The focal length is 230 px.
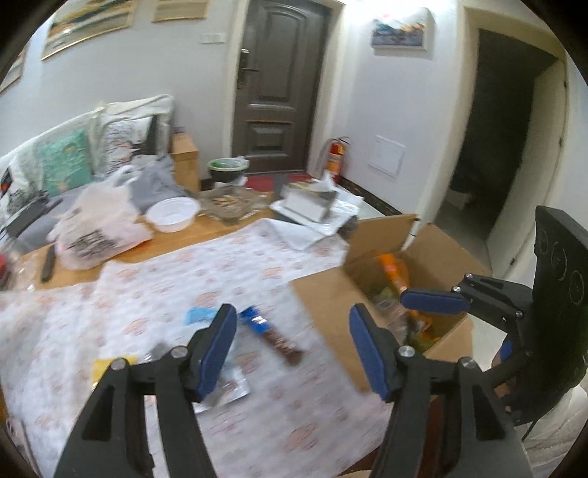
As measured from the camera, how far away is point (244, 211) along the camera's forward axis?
1.840 feet

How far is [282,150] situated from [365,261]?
2092 millimetres

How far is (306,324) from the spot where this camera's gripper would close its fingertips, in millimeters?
231

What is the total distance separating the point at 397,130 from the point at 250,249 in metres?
1.637

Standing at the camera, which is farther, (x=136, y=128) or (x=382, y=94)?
(x=382, y=94)

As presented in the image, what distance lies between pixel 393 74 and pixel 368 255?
184.7 cm

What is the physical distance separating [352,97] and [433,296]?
2.172 m

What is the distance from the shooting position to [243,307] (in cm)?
35.7

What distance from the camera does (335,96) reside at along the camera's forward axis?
176.2 centimetres

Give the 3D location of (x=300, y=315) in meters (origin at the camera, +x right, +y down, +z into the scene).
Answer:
(0.011, 0.109, 0.358)

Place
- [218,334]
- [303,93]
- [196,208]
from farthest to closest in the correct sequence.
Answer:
[303,93] > [196,208] > [218,334]

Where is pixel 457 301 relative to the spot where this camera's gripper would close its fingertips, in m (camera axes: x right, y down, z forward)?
(0.133, 0.008, 0.012)

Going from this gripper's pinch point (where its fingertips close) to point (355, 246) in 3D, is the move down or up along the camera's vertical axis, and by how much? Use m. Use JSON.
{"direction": "up", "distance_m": 0.037}

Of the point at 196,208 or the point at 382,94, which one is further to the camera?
the point at 382,94

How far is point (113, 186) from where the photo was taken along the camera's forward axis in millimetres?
333

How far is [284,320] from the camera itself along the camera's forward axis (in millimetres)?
346

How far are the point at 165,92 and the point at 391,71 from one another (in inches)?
68.16

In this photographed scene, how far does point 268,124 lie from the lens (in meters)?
1.890

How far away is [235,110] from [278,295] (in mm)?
1853

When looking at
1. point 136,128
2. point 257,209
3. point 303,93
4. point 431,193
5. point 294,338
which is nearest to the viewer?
point 294,338

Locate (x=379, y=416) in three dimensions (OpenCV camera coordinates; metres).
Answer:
(0.117, 0.227, 0.226)

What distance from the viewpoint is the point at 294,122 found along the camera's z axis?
199.5 centimetres

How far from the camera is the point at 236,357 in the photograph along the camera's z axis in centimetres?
28.3

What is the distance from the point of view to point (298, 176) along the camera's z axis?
2.281 meters

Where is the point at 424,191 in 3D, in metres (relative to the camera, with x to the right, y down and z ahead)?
(0.971, -0.423, 1.425)

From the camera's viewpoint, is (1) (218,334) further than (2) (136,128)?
No

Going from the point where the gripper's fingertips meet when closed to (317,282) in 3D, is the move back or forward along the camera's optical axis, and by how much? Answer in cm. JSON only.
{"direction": "forward", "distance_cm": 13.1}
